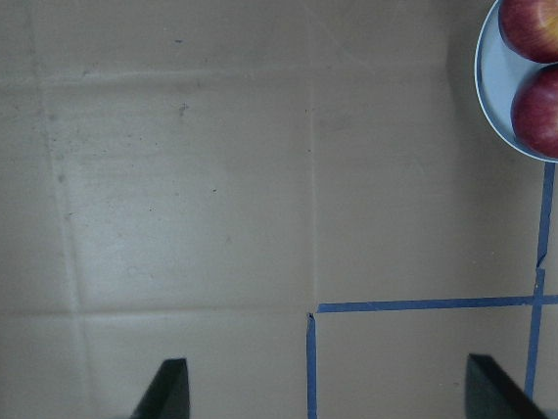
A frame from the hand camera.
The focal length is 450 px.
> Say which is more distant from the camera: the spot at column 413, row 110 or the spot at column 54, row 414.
The spot at column 54, row 414
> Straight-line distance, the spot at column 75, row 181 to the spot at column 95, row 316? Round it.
14 cm
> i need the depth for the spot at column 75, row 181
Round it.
44 cm
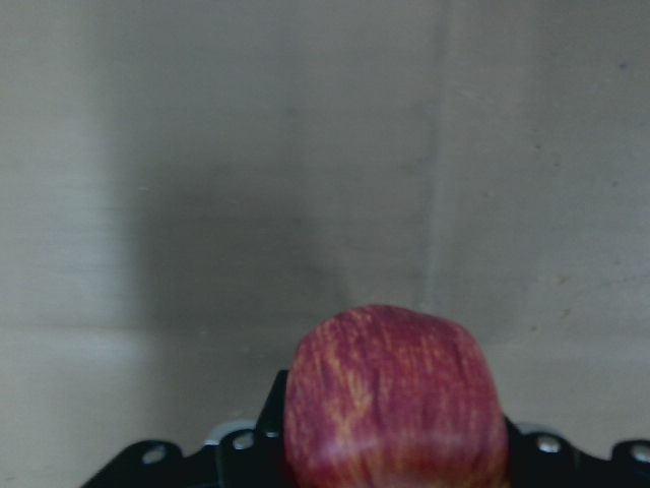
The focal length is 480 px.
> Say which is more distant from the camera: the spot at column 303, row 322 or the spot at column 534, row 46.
The spot at column 303, row 322
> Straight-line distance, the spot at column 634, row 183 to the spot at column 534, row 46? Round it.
6 cm
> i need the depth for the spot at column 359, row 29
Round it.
16 cm
